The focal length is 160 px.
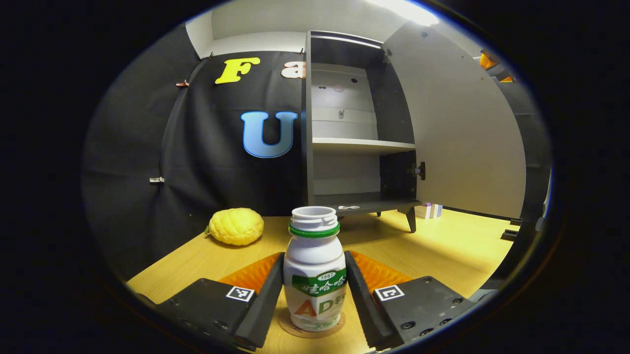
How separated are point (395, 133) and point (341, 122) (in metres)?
0.259

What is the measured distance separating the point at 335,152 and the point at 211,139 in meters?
0.694

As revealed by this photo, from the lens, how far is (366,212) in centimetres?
40.4

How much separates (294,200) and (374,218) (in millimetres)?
427

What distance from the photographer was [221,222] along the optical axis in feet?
1.401

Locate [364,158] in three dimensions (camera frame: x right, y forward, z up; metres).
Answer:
(0.234, 0.682, 0.108)

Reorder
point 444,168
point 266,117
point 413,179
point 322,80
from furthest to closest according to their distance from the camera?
point 266,117
point 322,80
point 413,179
point 444,168

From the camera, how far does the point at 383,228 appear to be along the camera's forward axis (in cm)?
54.7

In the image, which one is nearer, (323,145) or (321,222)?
(321,222)

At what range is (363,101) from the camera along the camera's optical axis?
27.79 inches

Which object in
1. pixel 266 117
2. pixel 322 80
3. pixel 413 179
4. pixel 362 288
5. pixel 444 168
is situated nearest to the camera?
pixel 362 288

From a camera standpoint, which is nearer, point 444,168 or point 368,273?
point 368,273

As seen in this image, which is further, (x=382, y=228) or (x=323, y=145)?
(x=382, y=228)

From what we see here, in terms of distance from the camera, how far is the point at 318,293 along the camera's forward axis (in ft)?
0.306

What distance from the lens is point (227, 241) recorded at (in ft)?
1.346

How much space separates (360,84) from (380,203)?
2.395 feet

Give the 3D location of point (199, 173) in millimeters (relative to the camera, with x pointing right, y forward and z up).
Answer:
(-644, 730, 37)

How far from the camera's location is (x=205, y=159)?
0.730 meters

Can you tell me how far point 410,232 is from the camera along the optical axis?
0.470 m

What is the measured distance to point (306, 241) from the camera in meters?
0.104

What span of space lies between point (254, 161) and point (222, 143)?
22.3cm

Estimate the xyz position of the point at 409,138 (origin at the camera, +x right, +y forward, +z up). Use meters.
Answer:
(0.346, 0.473, 0.166)

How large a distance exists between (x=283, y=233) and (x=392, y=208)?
0.400m
